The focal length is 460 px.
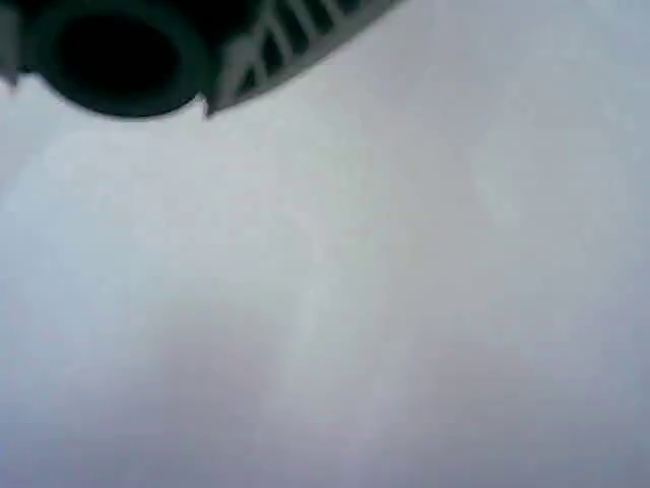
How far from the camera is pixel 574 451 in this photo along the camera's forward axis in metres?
0.24

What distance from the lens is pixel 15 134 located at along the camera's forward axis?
0.19 metres

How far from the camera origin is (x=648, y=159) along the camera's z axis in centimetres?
17.8

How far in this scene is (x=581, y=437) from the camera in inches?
9.32

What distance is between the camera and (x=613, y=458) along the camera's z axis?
0.24 m

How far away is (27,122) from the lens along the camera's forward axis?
0.617 ft

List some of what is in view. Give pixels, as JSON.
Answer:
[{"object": "black sleeve", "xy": [113, 60]}]

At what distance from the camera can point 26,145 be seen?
0.631ft

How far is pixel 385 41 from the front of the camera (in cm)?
16.7
